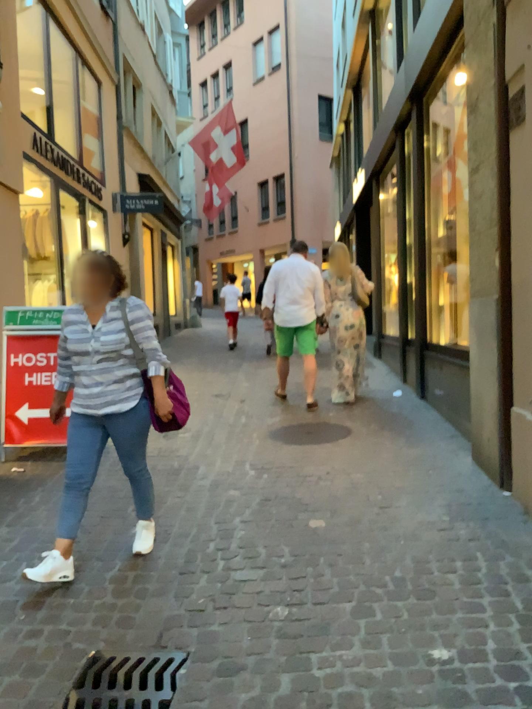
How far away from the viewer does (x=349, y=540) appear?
10.00 feet

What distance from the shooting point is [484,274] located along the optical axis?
3.51 m

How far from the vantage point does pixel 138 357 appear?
285 centimetres

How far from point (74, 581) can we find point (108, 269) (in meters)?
1.47

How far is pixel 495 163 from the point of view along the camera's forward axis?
131 inches

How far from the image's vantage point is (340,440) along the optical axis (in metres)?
4.91

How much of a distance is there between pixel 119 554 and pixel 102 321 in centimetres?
119

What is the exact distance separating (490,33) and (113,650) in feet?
11.5

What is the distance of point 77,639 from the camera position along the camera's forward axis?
2326 mm

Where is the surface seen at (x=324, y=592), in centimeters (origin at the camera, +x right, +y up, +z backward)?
(25, -106, -255)

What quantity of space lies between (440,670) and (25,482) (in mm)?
3105

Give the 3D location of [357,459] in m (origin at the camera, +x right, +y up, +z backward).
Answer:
(0.68, -0.84, -4.38)

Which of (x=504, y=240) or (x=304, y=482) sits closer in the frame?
(x=504, y=240)

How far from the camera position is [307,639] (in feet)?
7.27

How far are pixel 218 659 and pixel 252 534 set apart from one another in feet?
3.38

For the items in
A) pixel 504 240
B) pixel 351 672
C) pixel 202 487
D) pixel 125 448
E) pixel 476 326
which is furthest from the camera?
pixel 202 487

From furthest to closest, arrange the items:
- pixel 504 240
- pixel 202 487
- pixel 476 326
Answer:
pixel 202 487 > pixel 476 326 > pixel 504 240

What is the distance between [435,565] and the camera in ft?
8.95

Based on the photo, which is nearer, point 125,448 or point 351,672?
point 351,672

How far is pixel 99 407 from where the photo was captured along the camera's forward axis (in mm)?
2850

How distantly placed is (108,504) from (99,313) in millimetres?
1398

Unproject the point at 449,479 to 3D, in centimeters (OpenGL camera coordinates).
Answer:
(120, -86, -385)
